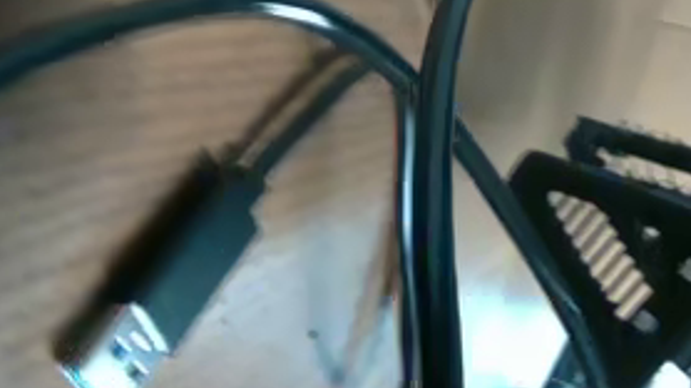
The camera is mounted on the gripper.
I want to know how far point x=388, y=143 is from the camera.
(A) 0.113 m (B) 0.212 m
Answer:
(B) 0.212 m
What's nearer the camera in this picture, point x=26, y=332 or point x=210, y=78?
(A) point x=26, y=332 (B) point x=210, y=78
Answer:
(A) point x=26, y=332
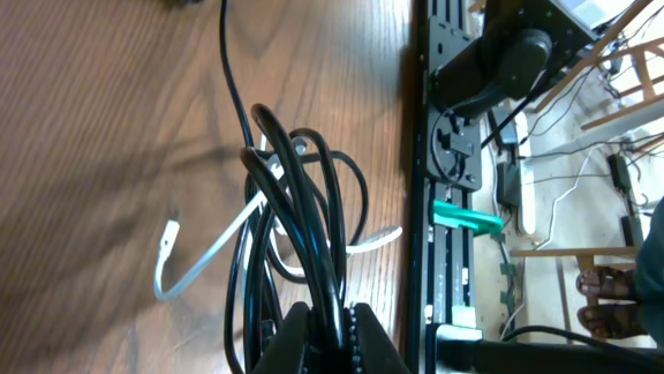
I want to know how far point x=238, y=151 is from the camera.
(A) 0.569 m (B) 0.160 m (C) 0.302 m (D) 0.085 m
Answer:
(C) 0.302 m
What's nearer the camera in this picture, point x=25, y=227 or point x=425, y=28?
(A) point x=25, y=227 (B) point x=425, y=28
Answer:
(A) point x=25, y=227
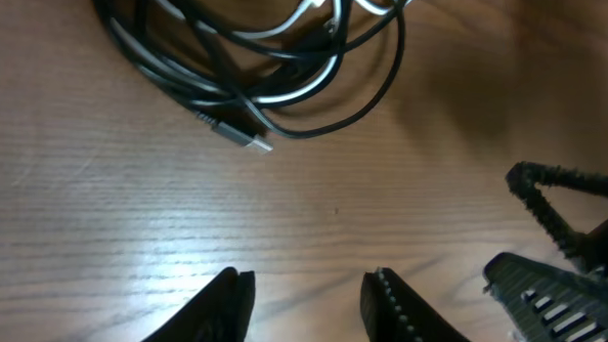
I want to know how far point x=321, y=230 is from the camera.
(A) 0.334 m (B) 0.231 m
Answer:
(B) 0.231 m
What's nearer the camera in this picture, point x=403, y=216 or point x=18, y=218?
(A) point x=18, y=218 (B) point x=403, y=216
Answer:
(A) point x=18, y=218
